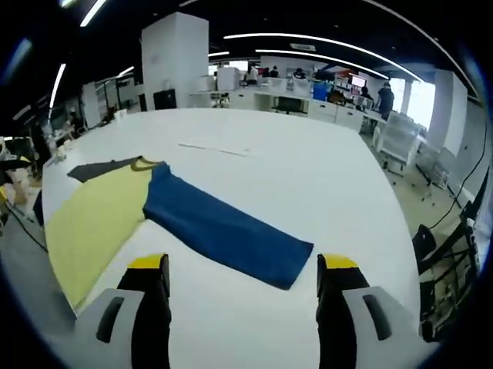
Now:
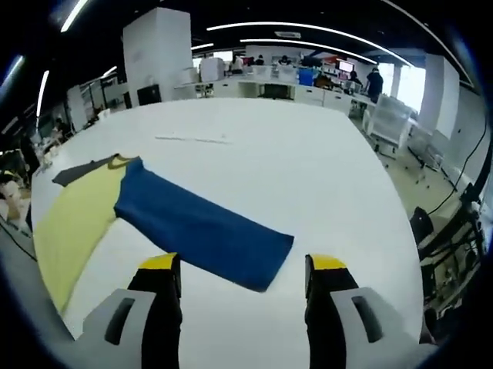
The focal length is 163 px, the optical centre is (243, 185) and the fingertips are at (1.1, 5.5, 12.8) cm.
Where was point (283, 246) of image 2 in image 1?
[303, 252]
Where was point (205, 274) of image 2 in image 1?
[235, 274]
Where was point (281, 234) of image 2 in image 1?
[302, 242]
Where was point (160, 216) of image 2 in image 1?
[191, 220]
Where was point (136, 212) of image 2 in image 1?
[167, 215]
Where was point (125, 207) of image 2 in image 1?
[154, 209]
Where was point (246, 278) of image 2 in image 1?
[272, 278]
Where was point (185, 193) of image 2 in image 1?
[213, 200]
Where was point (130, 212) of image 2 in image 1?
[160, 215]
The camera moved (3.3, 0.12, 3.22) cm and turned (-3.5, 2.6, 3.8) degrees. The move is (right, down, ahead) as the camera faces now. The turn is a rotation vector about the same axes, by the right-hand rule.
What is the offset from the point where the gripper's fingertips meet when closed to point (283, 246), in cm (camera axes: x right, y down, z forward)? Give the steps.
Match in image 1: (303, 252)
Lens distortion: too large to triangulate
Depth by eye ≈ 19.5 cm
Right of the camera ≈ 5.1 cm
Down from the camera ≈ 7.9 cm
From the fingertips = (right, down, depth) - fingertips = (5.1, 7.9, 19.5) - (1.1, 5.5, 12.8) = (4.0, 2.4, 6.7) cm
If I closed now, would that point be between the fingertips? no
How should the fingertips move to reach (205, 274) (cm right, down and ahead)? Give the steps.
Match in image 1: (235, 274)
Lens distortion: too large to triangulate
Depth by eye ≈ 17.0 cm
Right of the camera ≈ -4.6 cm
Down from the camera ≈ 10.7 cm
From the fingertips = (right, down, depth) - fingertips = (-4.6, 10.7, 17.0) - (1.1, 5.5, 12.8) = (-5.7, 5.2, 4.2) cm
If I closed now, would that point be between the fingertips? no
